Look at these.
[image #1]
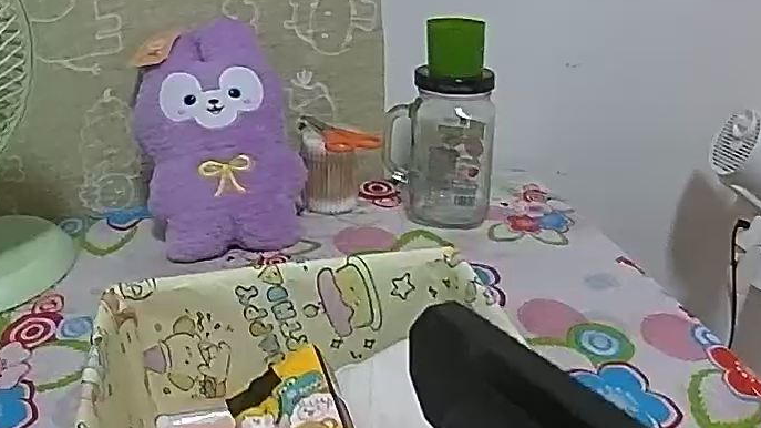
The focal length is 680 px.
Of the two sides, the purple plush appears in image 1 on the left.
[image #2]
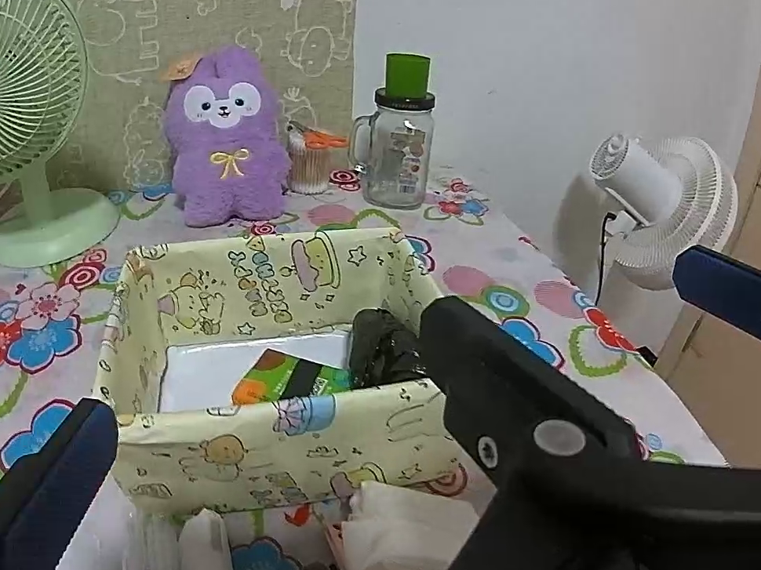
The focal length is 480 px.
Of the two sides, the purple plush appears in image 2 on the left.
